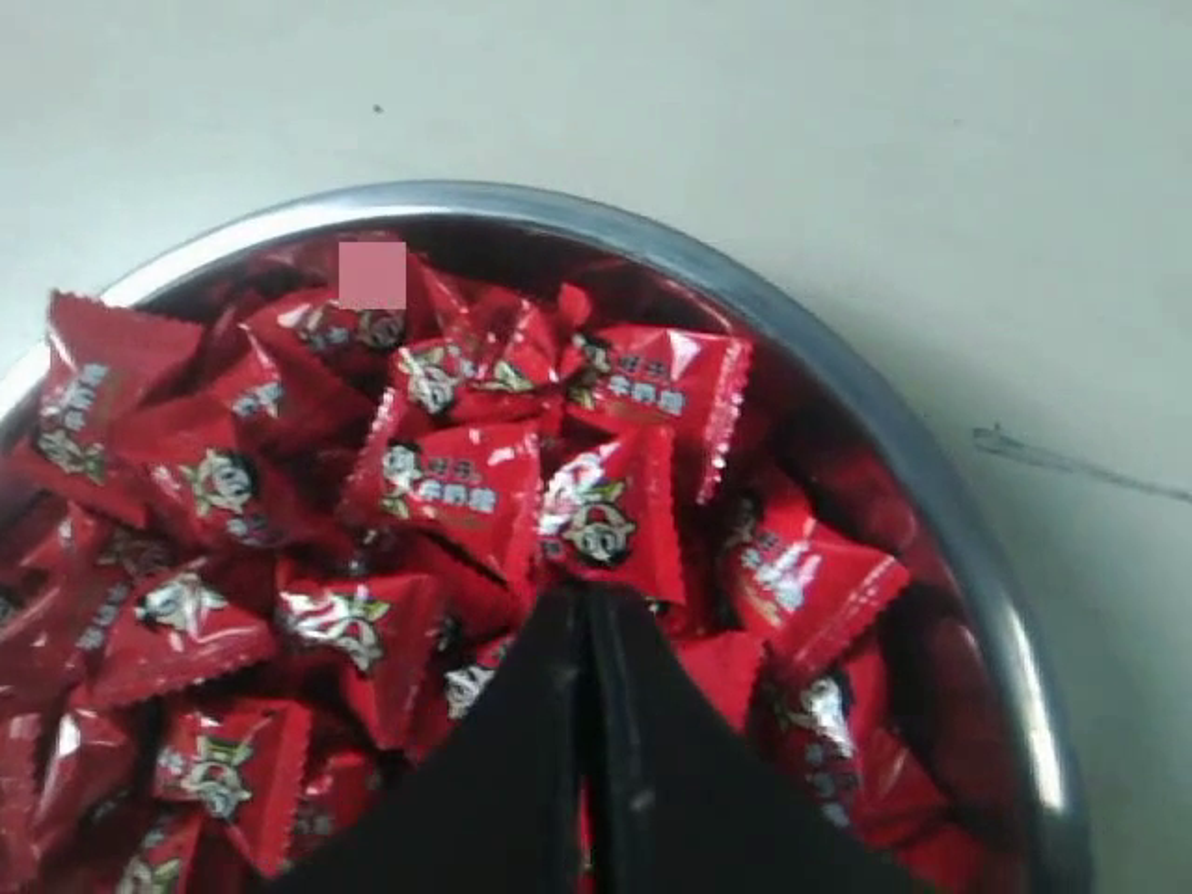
For someone behind the camera facing the same way, is the red candy at (x=809, y=587) on their left-hand side?
No.
If someone looks at this photo as it is, which side, left or right, should they search for the steel bowl at (x=1008, y=768)?
Right.
